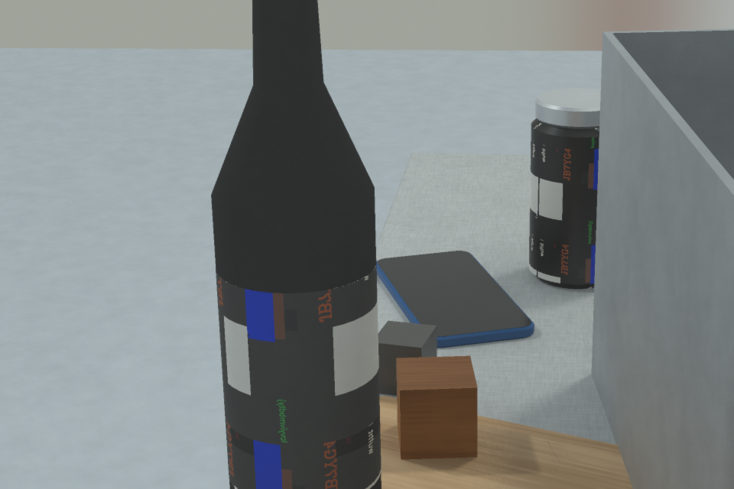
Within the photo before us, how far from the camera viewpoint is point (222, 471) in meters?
2.299

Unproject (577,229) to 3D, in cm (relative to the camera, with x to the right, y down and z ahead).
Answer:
(15.1, -1.1, 101.7)

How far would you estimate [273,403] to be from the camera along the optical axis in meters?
0.654

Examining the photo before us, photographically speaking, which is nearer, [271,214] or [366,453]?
[271,214]

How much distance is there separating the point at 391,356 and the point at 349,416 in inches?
8.20

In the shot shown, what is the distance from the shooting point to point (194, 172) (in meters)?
3.897

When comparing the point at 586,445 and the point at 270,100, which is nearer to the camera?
the point at 270,100

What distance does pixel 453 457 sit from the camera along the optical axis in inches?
31.41

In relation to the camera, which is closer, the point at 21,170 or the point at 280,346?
the point at 280,346

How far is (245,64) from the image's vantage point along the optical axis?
203.62 inches

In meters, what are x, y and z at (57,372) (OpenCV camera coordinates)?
(-0.585, 0.242, 2.677)

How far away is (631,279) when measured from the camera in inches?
29.54

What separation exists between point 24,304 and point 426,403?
2.348 m

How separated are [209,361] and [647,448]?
2.041 metres

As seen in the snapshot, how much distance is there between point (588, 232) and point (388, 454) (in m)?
0.290

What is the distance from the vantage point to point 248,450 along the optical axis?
671 millimetres

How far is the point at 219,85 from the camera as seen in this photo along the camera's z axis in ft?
15.987
